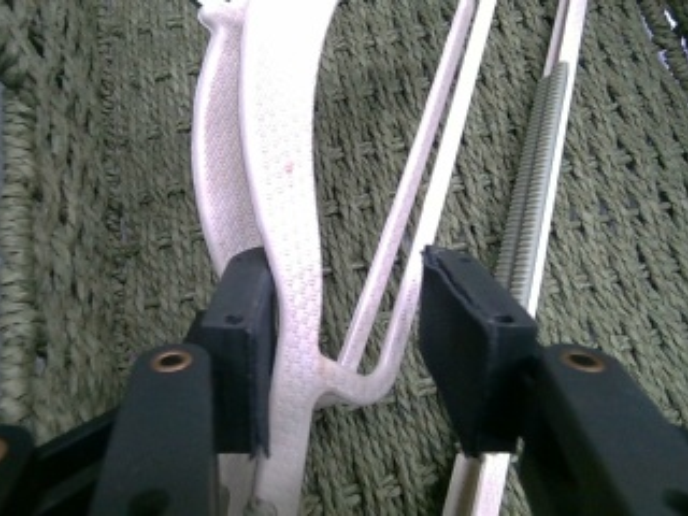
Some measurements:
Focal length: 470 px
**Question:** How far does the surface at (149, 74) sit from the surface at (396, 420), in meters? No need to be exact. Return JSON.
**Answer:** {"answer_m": 0.17}

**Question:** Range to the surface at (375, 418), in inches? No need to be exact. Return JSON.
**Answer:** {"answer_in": 6}

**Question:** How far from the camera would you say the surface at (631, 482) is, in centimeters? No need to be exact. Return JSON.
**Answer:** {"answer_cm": 5}

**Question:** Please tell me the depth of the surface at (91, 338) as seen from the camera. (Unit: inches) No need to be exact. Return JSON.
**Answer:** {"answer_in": 5}

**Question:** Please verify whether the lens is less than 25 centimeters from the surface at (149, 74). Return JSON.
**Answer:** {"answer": true}

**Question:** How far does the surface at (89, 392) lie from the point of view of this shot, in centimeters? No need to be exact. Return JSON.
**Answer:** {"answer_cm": 13}

